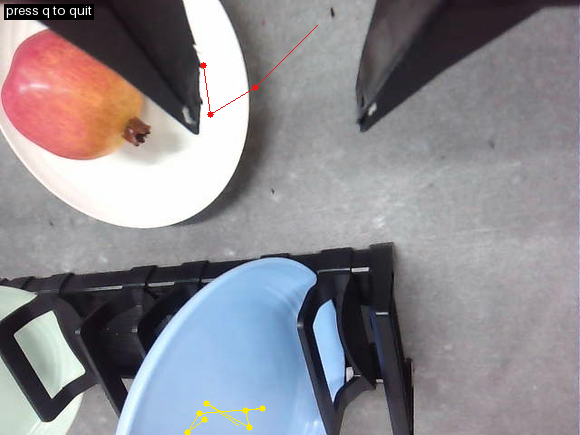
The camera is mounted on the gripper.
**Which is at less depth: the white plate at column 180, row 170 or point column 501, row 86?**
point column 501, row 86

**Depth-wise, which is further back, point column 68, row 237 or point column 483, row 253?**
point column 68, row 237

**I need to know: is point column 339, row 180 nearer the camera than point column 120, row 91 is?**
no

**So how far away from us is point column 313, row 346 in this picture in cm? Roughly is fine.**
approx. 27 centimetres

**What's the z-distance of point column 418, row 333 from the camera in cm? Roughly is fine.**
approx. 33 centimetres

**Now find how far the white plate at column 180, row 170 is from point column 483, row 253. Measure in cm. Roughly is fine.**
approx. 23 centimetres

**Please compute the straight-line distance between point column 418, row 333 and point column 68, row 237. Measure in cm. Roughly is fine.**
approx. 32 centimetres

